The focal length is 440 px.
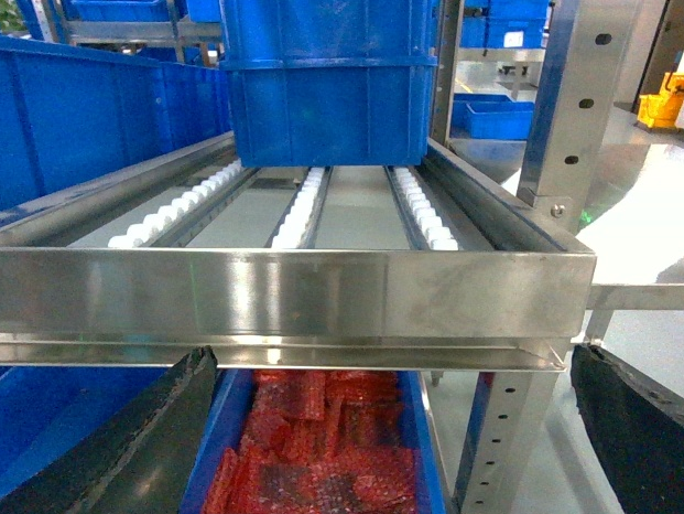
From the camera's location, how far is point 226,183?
2.261 ft

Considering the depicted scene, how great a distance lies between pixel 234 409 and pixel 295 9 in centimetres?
66.6

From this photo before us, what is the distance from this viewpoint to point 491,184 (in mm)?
511

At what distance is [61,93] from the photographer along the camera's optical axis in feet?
1.70

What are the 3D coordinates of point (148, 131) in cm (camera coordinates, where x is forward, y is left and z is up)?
(74.5, 32.3, 20.8)

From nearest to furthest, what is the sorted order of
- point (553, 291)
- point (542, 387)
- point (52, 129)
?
point (553, 291) → point (52, 129) → point (542, 387)

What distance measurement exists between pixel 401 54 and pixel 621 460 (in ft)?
2.29

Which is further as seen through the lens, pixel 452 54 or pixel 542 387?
pixel 452 54

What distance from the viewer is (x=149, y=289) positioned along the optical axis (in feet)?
1.04

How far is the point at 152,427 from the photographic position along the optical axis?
7.3 centimetres

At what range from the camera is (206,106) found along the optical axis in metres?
0.98

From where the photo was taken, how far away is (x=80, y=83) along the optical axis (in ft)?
1.83

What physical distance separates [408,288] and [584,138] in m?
0.22

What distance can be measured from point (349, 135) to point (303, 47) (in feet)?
0.49

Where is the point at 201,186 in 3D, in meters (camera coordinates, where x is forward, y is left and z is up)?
(0.608, 0.192, 0.095)

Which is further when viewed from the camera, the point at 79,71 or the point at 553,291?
the point at 79,71

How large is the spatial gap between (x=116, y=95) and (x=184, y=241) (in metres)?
0.29

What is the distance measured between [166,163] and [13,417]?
0.57 metres

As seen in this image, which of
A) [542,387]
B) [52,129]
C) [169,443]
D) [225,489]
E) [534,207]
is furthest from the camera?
[225,489]

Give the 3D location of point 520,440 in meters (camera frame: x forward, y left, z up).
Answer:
(0.607, -0.250, -0.257)

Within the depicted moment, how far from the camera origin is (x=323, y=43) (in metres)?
0.69

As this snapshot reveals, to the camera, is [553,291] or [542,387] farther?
[542,387]

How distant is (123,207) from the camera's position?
543 mm
